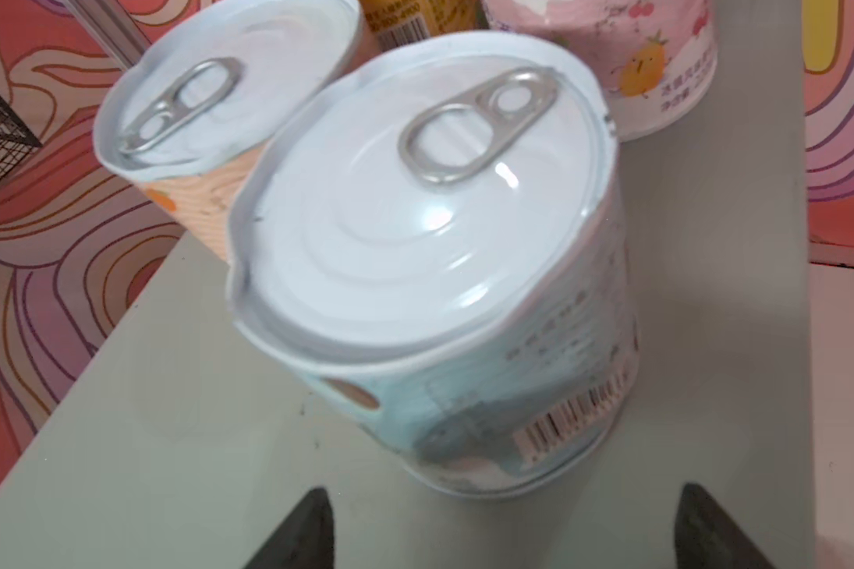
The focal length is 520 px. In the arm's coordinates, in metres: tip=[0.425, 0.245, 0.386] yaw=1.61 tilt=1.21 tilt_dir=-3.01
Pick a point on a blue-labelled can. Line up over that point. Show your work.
Blue-labelled can: pixel (432, 269)
Where the gripper would land: (516, 546)
Error right in the picture ≈ 0.001 m
Error up in the picture ≈ 0.024 m
Picture right, in the arm's axes = (cos(yaw), sin(yaw)) = (cos(1.61), sin(1.61)) = (-0.039, 0.999)
Picture up, in the arm's axes = (-sin(yaw), cos(yaw)) = (-0.999, -0.039)
Move = error right × picture right + error up × picture up = 0.001 × (-0.039, 0.999) + 0.024 × (-0.999, -0.039) = (-0.024, 0.000) m
New position = tip + move = (0.425, 0.245) + (-0.024, 0.000) = (0.401, 0.245) m
Length of the move = √((-0.024)² + 0.000²) = 0.024 m
Lined up before moving (within 0.02 m)? 0.024 ≥ 0.02, so no
